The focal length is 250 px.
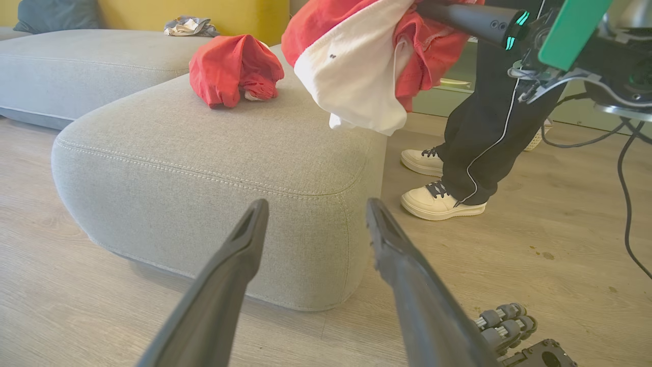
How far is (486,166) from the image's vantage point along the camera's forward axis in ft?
2.185

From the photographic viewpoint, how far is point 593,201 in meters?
0.924

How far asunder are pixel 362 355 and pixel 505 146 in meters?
0.568

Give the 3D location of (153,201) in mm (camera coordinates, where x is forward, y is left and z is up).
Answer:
(357, 246, -36)

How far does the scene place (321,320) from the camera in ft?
1.681

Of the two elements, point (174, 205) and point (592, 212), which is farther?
point (592, 212)

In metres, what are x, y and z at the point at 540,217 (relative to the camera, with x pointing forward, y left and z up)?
(0.825, -0.735, -0.141)

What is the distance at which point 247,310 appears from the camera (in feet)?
1.686

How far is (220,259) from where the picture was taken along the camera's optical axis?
76mm

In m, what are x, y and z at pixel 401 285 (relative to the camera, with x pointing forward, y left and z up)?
(0.074, -0.023, -0.032)

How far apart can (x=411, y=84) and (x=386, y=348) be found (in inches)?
19.33

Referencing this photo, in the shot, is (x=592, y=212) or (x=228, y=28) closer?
(x=592, y=212)

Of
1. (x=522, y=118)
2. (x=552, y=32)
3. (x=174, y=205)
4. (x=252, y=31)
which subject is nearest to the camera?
(x=552, y=32)

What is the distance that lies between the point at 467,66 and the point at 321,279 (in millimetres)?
1540

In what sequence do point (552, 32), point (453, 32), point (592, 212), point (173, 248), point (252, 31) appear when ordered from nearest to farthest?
point (552, 32) < point (453, 32) < point (173, 248) < point (592, 212) < point (252, 31)

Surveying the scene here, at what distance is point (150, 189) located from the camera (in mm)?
351

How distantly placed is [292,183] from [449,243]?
587 mm

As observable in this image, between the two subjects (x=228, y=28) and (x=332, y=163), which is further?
(x=228, y=28)

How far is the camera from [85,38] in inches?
36.61

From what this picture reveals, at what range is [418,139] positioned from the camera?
1234mm

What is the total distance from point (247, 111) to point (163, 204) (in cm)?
19.2

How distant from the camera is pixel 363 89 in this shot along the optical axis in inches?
8.54

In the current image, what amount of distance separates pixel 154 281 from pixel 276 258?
39.7cm
